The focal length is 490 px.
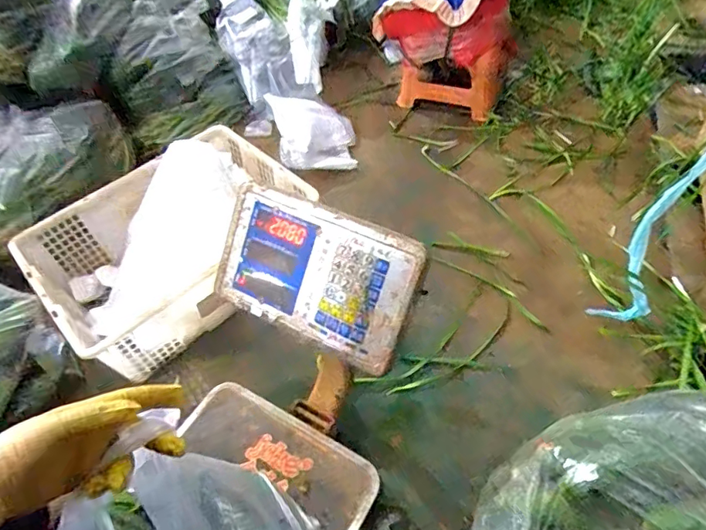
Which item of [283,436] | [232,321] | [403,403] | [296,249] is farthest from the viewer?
[232,321]

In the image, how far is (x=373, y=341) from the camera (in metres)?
0.521

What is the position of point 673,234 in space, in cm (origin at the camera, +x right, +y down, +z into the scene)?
(55.4, -5.3, 83.7)

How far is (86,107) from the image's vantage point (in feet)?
3.762

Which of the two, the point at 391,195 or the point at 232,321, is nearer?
the point at 232,321

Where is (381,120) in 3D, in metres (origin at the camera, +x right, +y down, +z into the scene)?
(0.088, -0.435, 1.467)

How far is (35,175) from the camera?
1.006 m

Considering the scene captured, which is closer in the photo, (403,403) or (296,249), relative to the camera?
(296,249)

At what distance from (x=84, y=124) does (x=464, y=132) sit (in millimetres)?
938

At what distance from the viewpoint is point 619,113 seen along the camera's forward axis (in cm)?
120.0

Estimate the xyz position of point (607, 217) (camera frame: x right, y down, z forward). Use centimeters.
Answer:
(55.3, -10.3, 105.4)

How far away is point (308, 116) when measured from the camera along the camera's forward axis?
51.30 inches

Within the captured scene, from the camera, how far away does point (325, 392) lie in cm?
77.5

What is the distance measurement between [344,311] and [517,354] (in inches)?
18.66

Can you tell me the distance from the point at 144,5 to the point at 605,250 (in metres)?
1.312

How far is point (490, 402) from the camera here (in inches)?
32.51

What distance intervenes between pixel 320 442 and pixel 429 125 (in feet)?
3.060

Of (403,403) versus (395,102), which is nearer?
(403,403)

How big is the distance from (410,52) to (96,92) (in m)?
0.803

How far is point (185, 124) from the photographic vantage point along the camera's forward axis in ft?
4.453

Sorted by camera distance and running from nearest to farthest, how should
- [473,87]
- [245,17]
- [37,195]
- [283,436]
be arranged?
[283,436] < [37,195] < [473,87] < [245,17]

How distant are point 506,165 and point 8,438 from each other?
1.081 metres

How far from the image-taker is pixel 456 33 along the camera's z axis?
1225 millimetres
